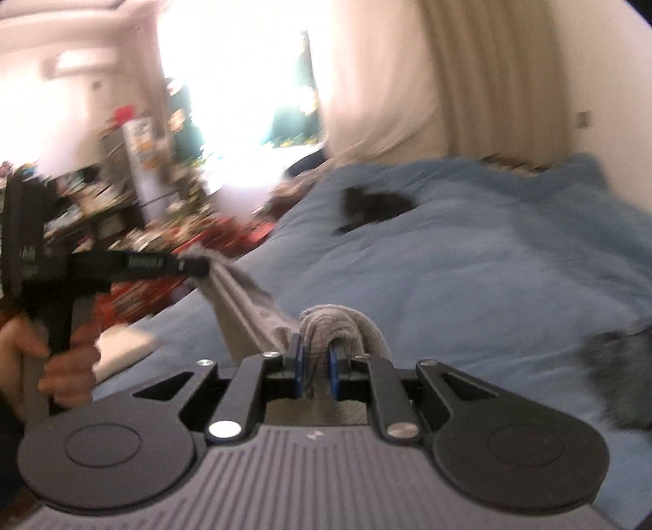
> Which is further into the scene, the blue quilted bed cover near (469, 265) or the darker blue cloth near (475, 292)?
The blue quilted bed cover.
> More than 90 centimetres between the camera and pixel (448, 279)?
No.
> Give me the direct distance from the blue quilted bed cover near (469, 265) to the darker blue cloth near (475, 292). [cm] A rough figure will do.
12 centimetres.
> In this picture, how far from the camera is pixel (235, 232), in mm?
1875 millimetres.
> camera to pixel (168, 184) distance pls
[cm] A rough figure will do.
272 centimetres.
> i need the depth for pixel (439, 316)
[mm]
484 millimetres.
